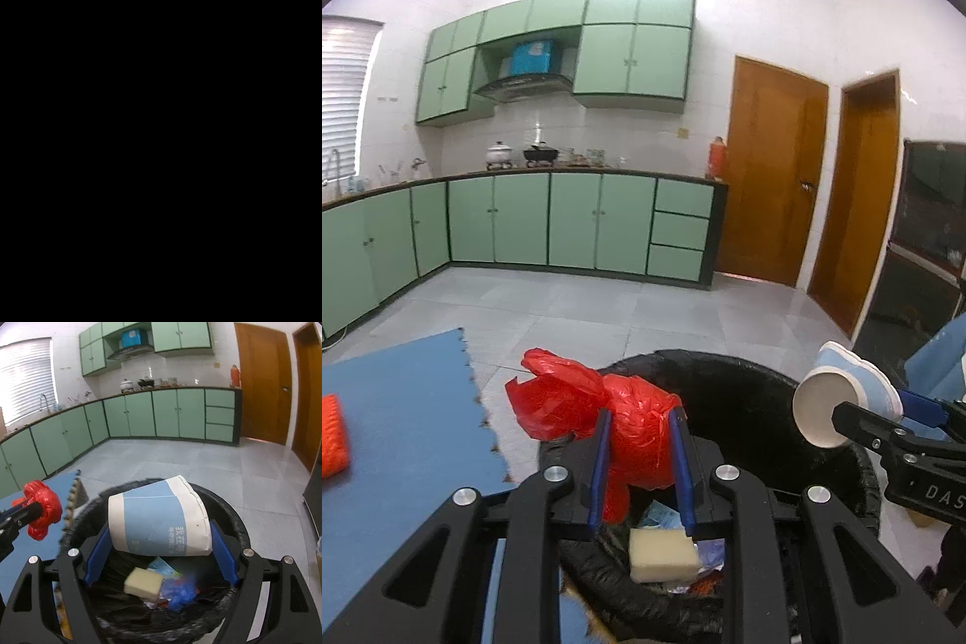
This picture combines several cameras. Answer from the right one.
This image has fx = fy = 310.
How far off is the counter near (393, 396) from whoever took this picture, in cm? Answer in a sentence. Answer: The distance between the lens and the counter near (393, 396) is 26.7 centimetres.
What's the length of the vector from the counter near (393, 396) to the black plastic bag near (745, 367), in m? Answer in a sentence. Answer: The vector from the counter near (393, 396) to the black plastic bag near (745, 367) has a length of 0.454 metres.
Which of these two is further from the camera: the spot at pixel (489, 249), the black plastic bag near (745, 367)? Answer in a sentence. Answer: Of the spot at pixel (489, 249) and the black plastic bag near (745, 367), the one farther from the camera is the spot at pixel (489, 249).
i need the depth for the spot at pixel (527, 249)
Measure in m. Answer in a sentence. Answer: From the viewpoint of this photo, the spot at pixel (527, 249) is 2.072 metres away.
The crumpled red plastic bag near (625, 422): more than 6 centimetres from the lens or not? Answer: Yes.
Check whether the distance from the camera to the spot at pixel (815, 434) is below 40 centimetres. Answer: Yes.
